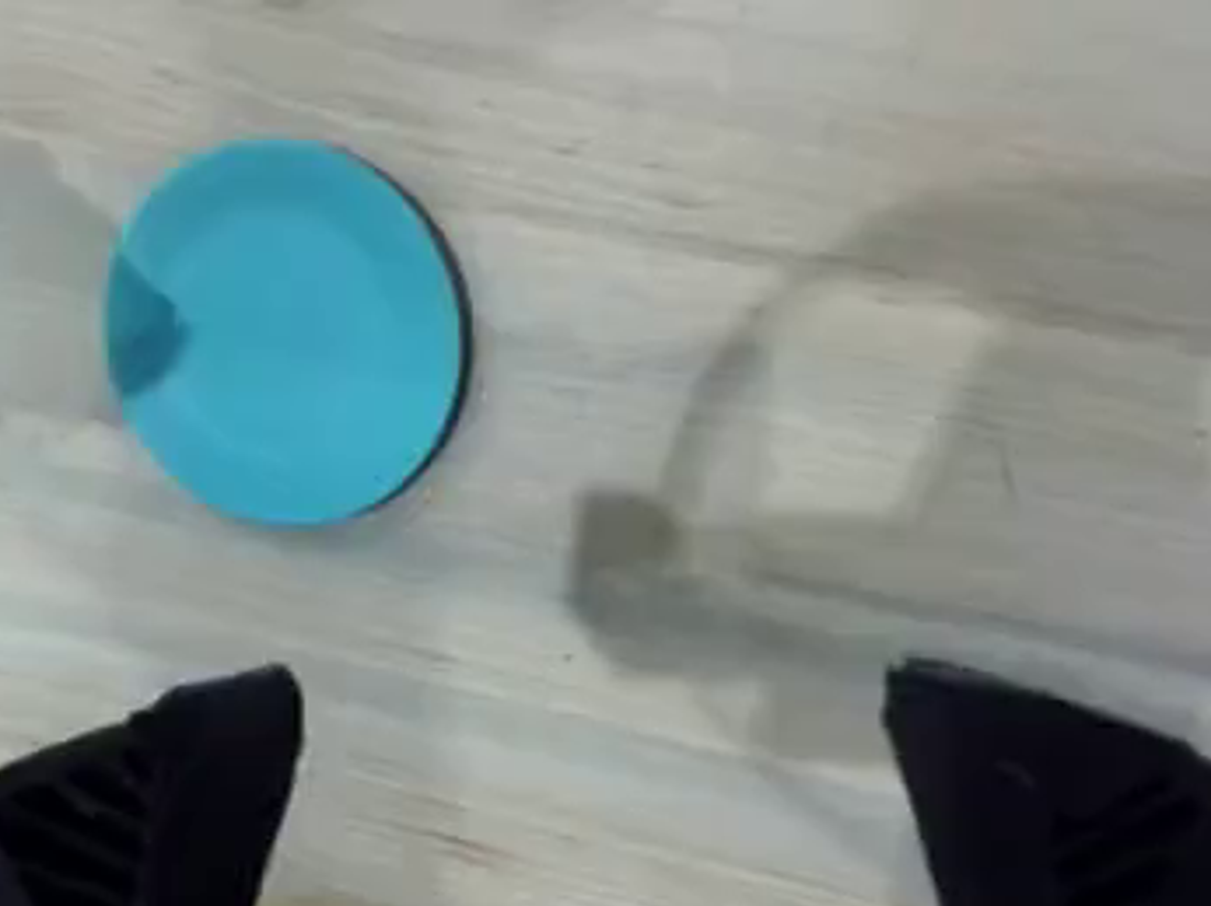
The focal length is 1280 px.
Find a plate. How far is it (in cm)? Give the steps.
Position in the image: (285, 334)
Edge pixels: (287, 141), (287, 522)
Apparent size = 522 - 141 = 381 px
Physical size ≈ 11.3 cm
Depth = focal length × physical size / apparent size = 1280 × 11.3 / 381 = 38.0 cm
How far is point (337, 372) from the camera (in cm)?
39.0
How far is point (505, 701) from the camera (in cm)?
41.0
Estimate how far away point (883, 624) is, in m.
0.381
